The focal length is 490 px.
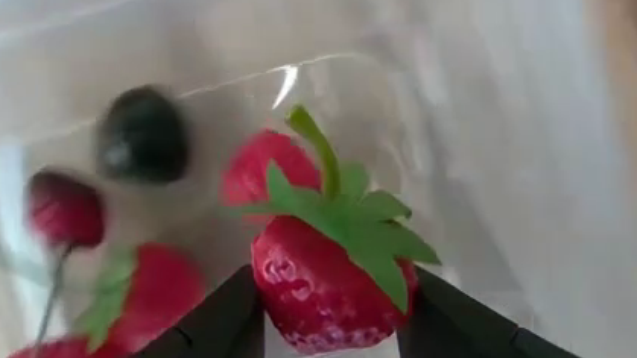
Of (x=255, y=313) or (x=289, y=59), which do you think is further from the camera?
(x=289, y=59)

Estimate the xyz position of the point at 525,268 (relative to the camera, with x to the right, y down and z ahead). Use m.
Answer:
(0.058, 0.025, 0.139)

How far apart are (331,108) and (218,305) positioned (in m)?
0.074

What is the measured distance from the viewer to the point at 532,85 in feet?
0.454

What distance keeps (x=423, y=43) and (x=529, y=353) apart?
94 millimetres

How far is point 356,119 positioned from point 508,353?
0.084 metres

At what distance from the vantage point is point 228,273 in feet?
0.457

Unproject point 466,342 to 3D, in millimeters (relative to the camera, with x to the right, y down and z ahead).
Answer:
(22, 24, 73)

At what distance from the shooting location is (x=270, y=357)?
141 millimetres

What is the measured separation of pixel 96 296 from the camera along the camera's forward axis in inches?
5.31

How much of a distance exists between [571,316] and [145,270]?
0.118 m

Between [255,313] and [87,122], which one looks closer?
[255,313]

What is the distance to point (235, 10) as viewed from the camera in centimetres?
14.0

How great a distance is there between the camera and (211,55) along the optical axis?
5.53 inches

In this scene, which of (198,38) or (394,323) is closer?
(394,323)

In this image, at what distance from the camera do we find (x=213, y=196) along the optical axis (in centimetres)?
13.8

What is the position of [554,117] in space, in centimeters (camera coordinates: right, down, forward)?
(6.4, -1.7, 13.8)

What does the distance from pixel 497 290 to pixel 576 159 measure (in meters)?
0.042

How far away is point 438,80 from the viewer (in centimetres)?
13.9

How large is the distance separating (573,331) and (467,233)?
4.1 centimetres

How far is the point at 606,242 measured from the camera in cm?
13.8
